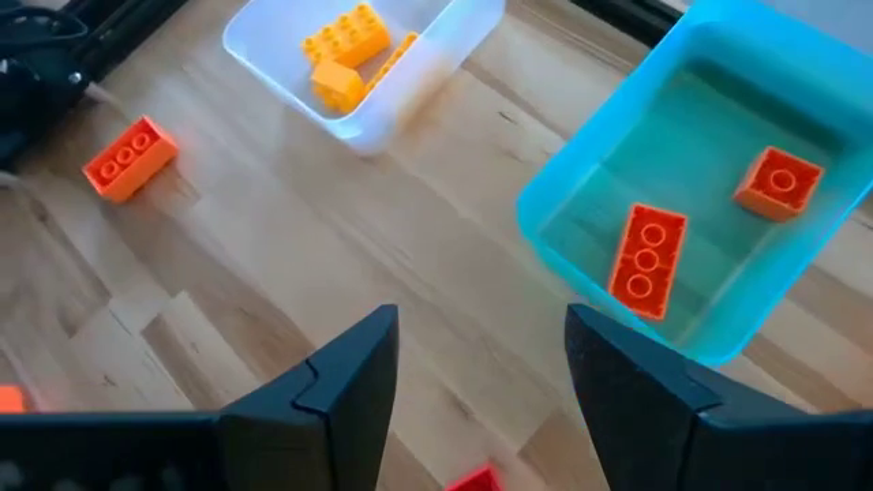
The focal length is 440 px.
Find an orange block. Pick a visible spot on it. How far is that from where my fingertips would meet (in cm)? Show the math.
Where the fingertips would meet: at (488, 321), depth ≈ 10.9 cm
Orange block: at (647, 259), depth ≈ 26.1 cm
Forward = object depth - fingertip depth = 26.1 - 10.9 = 15.2 cm
Right of the fingertips ≈ 10.9 cm
Down from the fingertips ≈ -1.1 cm
Total distance = sqrt(forward^2 + right^2 + down^2) = sqrt(15.2^2 + 10.9^2 + (-1.1)^2) = 18.7 cm
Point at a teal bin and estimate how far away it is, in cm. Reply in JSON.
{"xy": [746, 83], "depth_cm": 28.6}
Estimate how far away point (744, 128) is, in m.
0.293
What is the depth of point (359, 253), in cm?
31.5
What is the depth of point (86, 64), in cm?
38.8
